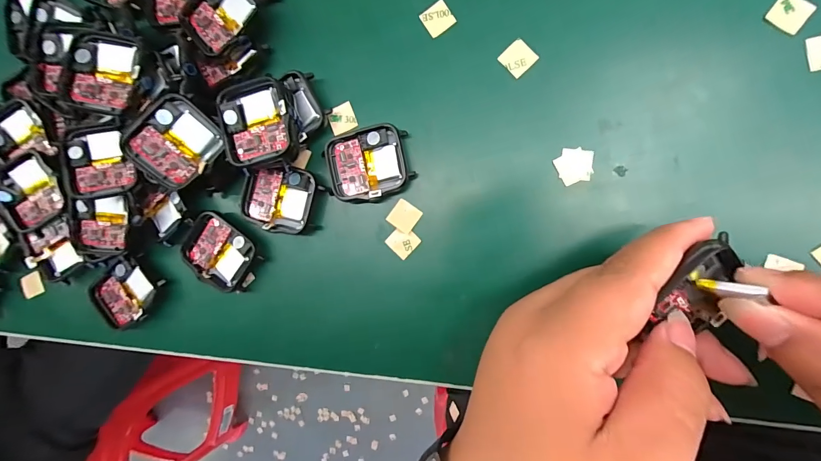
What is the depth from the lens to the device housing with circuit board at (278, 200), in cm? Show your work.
Opposite edges: (241, 202), (313, 202)
True size parallel to the image plane ≈ 4.1 cm
Size in the image = 313 - 241 = 72 px
Focal length ≈ 360 px
Depth = focal length × true size / size in the image = 360 × 4.1 / 72 = 20.5 cm
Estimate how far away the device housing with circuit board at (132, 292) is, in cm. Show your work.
Opposite edges: (143, 265), (106, 320)
True size parallel to the image plane ≈ 4.1 cm
Size in the image = √((143 - 106)² + (320 - 265)²) = 66 px
Depth = focal length × true size / size in the image = 360 × 4.1 / 66 = 22.4 cm
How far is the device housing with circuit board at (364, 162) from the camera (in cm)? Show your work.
Opposite edges: (332, 190), (415, 172)
True size parallel to the image plane ≈ 4.7 cm
Size in the image = √((415 - 332)² + (190 - 172)²) = 85 px
Depth = focal length × true size / size in the image = 360 × 4.7 / 85 = 19.9 cm
